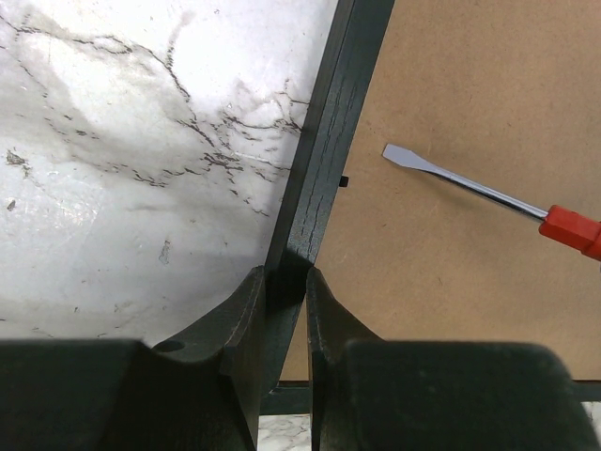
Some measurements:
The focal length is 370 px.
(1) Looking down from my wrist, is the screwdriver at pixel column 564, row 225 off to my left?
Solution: no
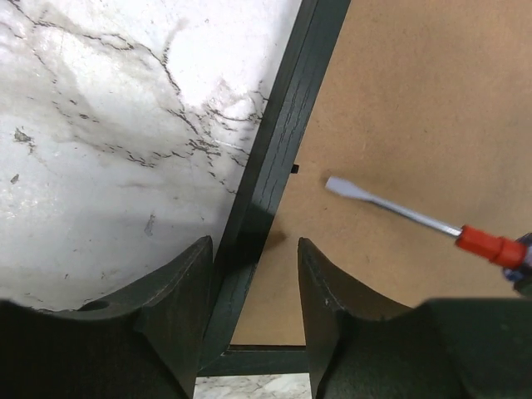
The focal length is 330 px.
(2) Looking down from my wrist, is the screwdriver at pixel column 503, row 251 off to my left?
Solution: no
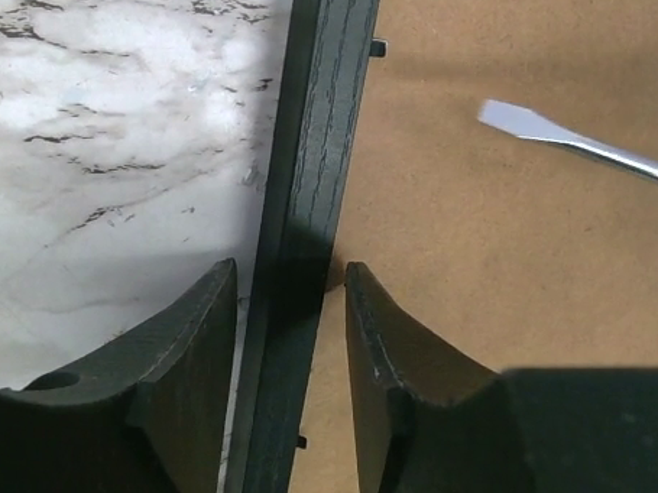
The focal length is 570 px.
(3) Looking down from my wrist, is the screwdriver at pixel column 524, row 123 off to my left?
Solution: no
